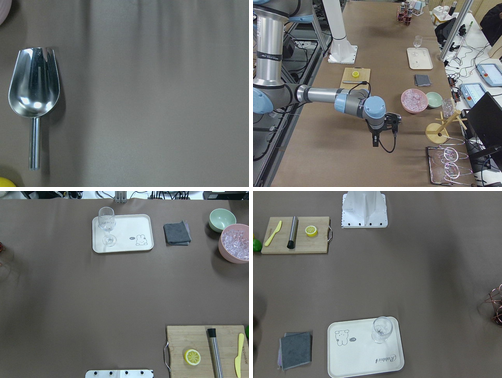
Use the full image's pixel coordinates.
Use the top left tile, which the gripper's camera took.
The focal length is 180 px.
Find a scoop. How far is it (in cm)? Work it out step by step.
Location: (34, 83)
Endpoints: (9, 101), (50, 111)
Apparent size = sqrt((50 - 9)**2 + (111 - 101)**2) = 42 px
Real size ~ 7.9 cm
Distance from the camera = focal length * real size / apparent size = 180 * 7.9 / 42 = 33.9 cm
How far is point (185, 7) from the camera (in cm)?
38.9
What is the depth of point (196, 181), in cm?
38.7
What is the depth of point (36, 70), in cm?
36.1
